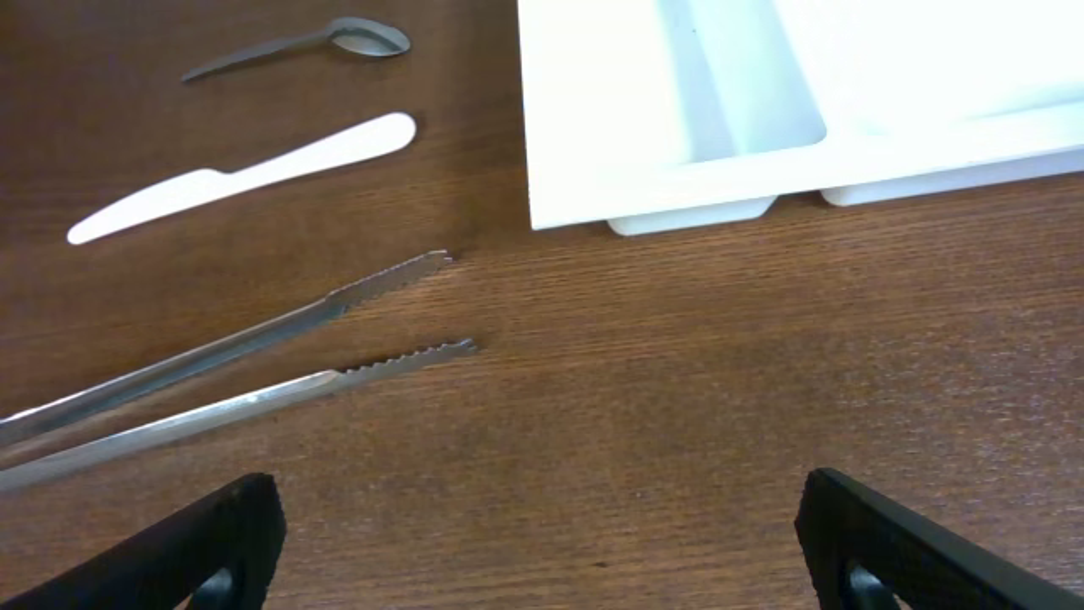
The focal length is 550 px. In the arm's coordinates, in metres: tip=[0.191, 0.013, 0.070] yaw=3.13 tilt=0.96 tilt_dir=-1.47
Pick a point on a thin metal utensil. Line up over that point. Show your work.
Thin metal utensil: pixel (326, 382)
Spot straight below the gripper: (584, 543)
Error right in the picture ≈ -0.094 m
Error up in the picture ≈ 0.055 m
Picture right, in the arm's axes = (cos(yaw), sin(yaw)) = (cos(3.13), sin(3.13)) = (-1.000, 0.012)
Picture up, in the arm's axes = (-sin(yaw), cos(yaw)) = (-0.012, -1.000)
Move = error right × picture right + error up × picture up = -0.094 × (-1.000, 0.012) + 0.055 × (-0.012, -1.000) = (0.093, -0.056) m
New position = tip + move = (0.191, 0.013) + (0.093, -0.056) = (0.284, -0.043) m
Distance to move = √(0.093² + (-0.056)²) = 0.109 m
Lined up before moving (within 0.02 m)? 0.109 ≥ 0.02, so no
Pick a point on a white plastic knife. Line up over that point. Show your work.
White plastic knife: pixel (381, 136)
Spot straight below the gripper: (584, 543)
Error right in the picture ≈ -0.089 m
Error up in the picture ≈ 0.174 m
Picture right, in the arm's axes = (cos(yaw), sin(yaw)) = (cos(3.13), sin(3.13)) = (-1.000, 0.012)
Picture up, in the arm's axes = (-sin(yaw), cos(yaw)) = (-0.012, -1.000)
Move = error right × picture right + error up × picture up = -0.089 × (-1.000, 0.012) + 0.174 × (-0.012, -1.000) = (0.087, -0.175) m
New position = tip + move = (0.191, 0.013) + (0.087, -0.175) = (0.278, -0.162) m
Distance to move = √(0.087² + (-0.175)²) = 0.195 m
Lined up before moving (within 0.02 m)? 0.195 ≥ 0.02, so no
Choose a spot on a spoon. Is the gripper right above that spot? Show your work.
Spoon: pixel (370, 39)
Spot straight below the gripper: (584, 543)
Error right in the picture ≈ -0.105 m
Error up in the picture ≈ 0.244 m
Picture right, in the arm's axes = (cos(yaw), sin(yaw)) = (cos(3.13), sin(3.13)) = (-1.000, 0.012)
Picture up, in the arm's axes = (-sin(yaw), cos(yaw)) = (-0.012, -1.000)
Move = error right × picture right + error up × picture up = -0.105 × (-1.000, 0.012) + 0.244 × (-0.012, -1.000) = (0.102, -0.245) m
New position = tip + move = (0.191, 0.013) + (0.102, -0.245) = (0.293, -0.232) m
Distance to move = √(0.102² + (-0.245)²) = 0.265 m
Lined up (within 0.02 m)? 0.265 ≥ 0.02, so no
